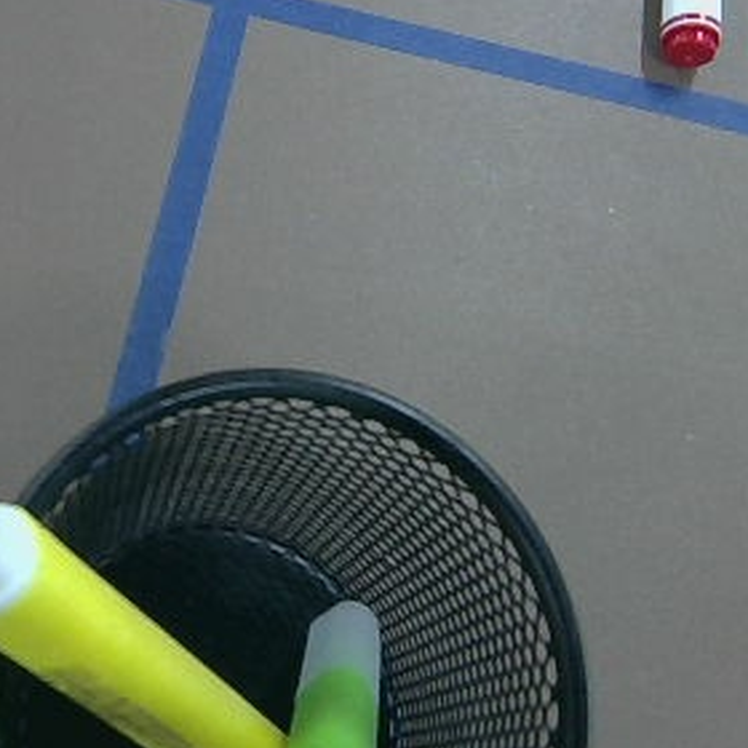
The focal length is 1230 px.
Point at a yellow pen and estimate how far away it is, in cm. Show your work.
Pixel: (4, 575)
Opposite edges: (84, 703), (151, 619)
Size in the image = sqrt((151 - 84)**2 + (703 - 619)**2) = 107 px
True size ~ 1.4 cm
Depth = focal length * true size / size in the image = 1230 * 1.4 / 107 = 16.1 cm
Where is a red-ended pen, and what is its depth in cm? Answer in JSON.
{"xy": [693, 22], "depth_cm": 33.6}
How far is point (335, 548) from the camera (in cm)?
26.0
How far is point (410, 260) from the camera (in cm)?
31.3
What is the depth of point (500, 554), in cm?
20.9
